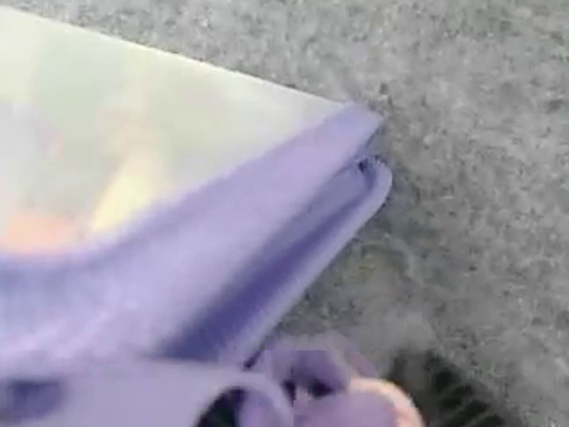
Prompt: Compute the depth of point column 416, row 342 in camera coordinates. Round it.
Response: 21 centimeters

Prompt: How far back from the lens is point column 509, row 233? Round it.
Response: 22 centimeters

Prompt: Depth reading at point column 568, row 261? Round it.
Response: 21 centimeters

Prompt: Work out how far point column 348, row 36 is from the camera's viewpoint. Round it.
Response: 25 centimeters

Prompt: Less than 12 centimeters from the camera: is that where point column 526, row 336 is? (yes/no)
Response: no

